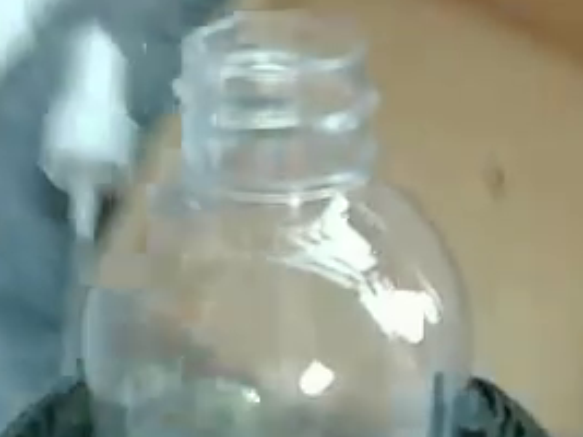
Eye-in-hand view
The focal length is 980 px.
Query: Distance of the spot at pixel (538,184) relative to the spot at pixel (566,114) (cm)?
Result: 2.7 cm.
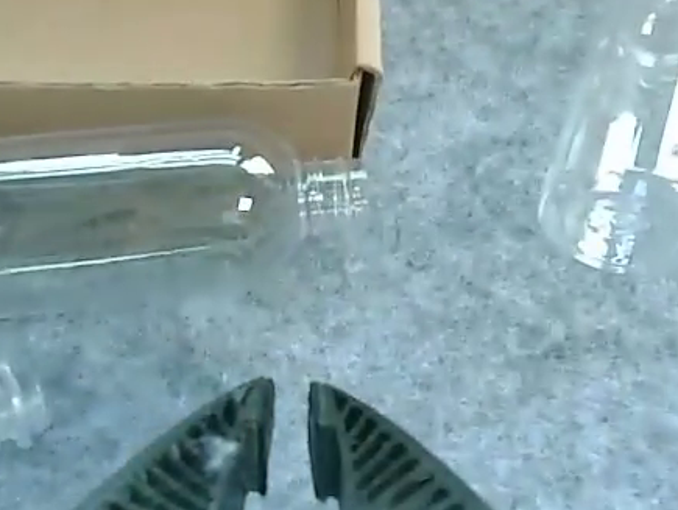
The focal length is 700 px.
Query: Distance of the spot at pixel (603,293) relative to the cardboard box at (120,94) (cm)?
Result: 12.7 cm.
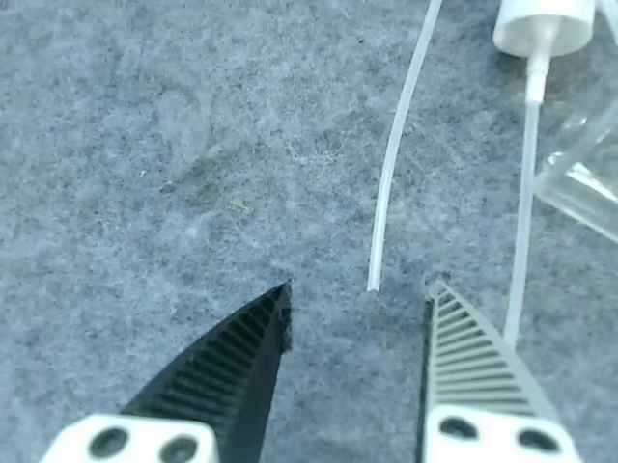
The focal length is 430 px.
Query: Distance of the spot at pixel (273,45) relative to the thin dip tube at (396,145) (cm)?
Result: 6.3 cm.
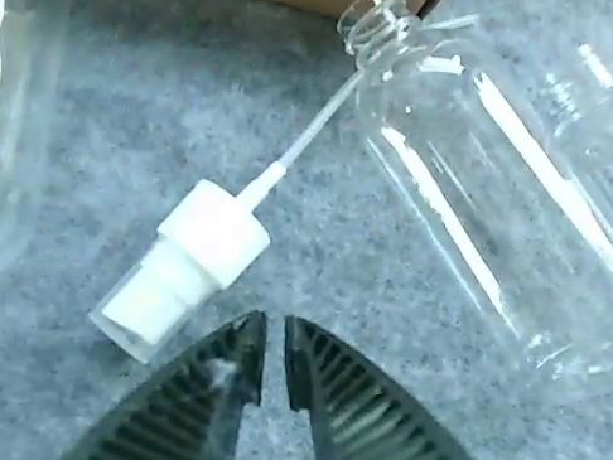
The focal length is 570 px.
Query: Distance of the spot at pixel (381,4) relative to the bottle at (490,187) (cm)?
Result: 6.0 cm.
